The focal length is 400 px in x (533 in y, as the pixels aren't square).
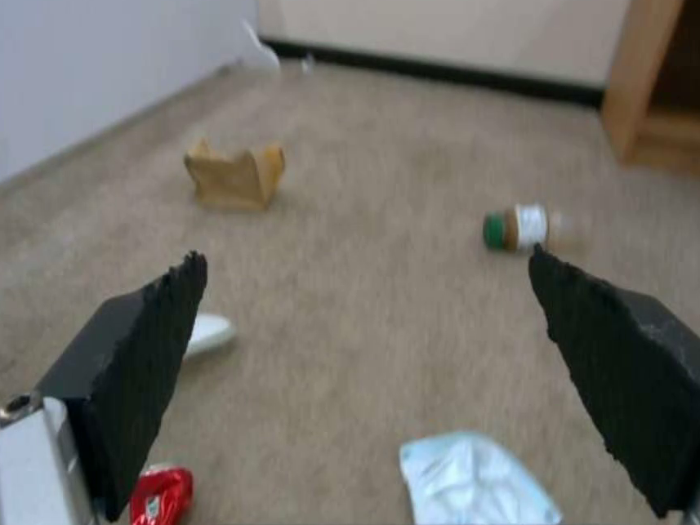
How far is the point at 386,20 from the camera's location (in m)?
1.265

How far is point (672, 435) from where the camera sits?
0.256 ft

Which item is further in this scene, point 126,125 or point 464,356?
point 126,125

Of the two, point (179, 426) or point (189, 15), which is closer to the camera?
point (179, 426)

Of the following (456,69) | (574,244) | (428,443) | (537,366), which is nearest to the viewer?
(428,443)

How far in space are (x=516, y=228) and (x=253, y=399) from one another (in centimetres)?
44.5

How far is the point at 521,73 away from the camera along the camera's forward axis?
1.191 m

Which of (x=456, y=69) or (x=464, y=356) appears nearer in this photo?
(x=464, y=356)

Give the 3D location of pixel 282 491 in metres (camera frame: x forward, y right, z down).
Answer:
(0.376, -0.065, 0.165)

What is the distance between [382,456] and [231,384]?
18.4 centimetres

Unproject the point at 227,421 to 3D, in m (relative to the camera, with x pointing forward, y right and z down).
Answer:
(0.425, -0.133, 0.130)

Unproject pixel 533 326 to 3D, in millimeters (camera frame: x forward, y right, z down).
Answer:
(544, 248, 65)

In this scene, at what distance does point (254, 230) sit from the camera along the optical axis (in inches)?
26.57

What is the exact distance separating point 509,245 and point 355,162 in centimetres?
36.1

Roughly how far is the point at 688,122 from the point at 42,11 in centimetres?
132.7

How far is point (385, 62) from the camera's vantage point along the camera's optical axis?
1310 millimetres

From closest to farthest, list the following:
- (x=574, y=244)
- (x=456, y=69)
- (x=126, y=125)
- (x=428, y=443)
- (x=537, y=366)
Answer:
(x=428, y=443)
(x=537, y=366)
(x=574, y=244)
(x=126, y=125)
(x=456, y=69)

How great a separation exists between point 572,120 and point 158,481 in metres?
1.158

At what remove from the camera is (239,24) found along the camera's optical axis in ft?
4.291

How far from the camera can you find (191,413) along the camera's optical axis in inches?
16.86

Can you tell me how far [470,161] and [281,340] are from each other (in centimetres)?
58.0

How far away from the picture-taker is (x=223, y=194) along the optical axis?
0.706 meters

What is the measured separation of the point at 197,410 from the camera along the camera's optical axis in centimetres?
43.2
